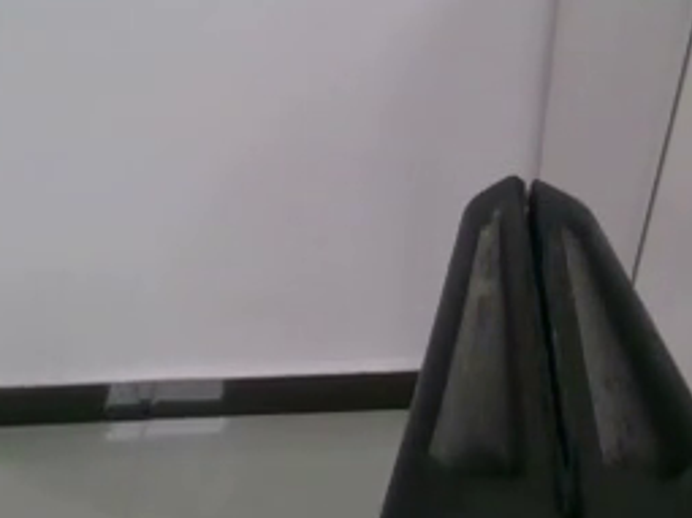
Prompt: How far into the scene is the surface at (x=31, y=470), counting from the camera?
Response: 979 millimeters

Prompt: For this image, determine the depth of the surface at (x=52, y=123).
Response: 718 millimeters

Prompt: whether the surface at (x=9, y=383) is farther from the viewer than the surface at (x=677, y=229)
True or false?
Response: true

